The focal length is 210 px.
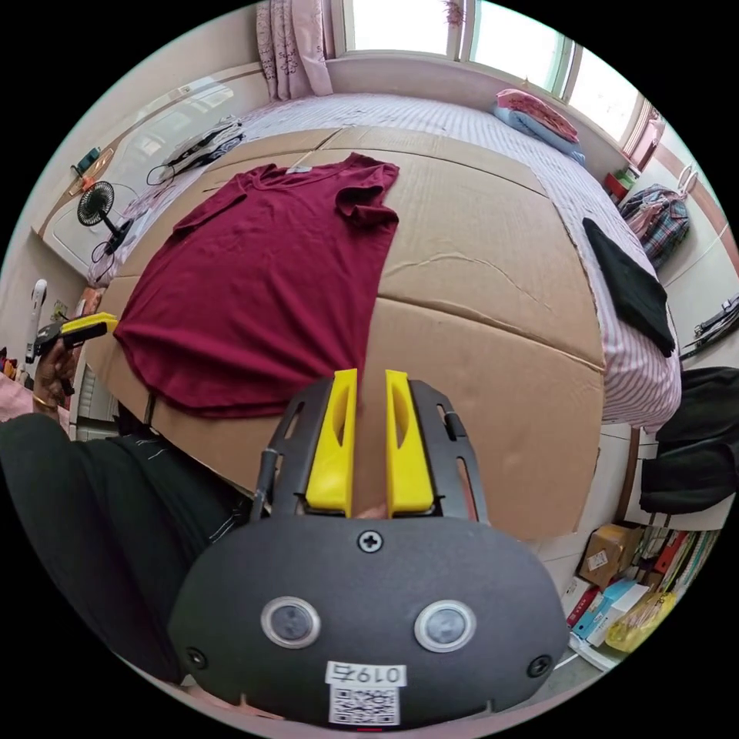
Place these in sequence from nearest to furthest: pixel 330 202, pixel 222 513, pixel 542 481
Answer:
pixel 542 481
pixel 222 513
pixel 330 202

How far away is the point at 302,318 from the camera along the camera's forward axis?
249mm

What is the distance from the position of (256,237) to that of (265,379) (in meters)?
0.253

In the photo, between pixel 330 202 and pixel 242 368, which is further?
pixel 330 202

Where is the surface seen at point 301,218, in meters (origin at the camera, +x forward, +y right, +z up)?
(0.299, -0.118, 0.261)

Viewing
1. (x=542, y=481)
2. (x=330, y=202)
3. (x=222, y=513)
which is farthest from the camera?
(x=330, y=202)

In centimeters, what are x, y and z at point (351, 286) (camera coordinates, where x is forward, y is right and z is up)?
(25.7, -2.5, 10.7)

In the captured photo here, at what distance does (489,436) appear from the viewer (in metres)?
0.216

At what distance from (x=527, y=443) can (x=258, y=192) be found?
0.669 metres

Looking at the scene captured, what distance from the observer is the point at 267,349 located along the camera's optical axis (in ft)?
0.794

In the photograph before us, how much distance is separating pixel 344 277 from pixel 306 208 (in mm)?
192

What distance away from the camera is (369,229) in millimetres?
284

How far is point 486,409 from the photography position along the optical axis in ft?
0.731

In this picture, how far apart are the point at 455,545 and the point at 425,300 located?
0.842ft

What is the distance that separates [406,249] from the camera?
0.279 meters

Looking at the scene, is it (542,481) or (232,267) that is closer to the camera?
(542,481)

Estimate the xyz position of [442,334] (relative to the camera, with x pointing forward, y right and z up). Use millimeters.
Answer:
(244, 84, 45)

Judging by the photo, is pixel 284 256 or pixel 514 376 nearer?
pixel 514 376

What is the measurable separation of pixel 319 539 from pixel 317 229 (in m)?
0.367

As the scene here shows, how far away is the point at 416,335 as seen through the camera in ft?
0.802

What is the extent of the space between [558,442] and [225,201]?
0.782 m

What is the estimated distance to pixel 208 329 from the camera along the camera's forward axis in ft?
0.829

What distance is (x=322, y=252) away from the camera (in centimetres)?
27.4
